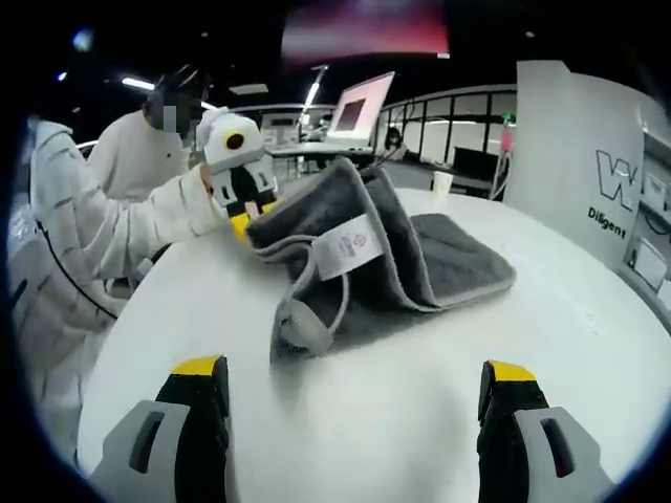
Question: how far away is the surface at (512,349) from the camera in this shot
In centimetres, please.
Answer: It's roughly 15.0 centimetres from the lens.

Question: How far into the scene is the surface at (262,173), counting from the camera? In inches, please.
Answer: It's roughly 10.2 inches from the lens.

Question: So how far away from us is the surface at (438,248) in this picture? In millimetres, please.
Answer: It's 258 millimetres away.

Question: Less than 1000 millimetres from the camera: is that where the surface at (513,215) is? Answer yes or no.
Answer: Yes

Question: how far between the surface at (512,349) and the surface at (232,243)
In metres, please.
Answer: roughly 0.365 metres

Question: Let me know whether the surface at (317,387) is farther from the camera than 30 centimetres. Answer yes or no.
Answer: No

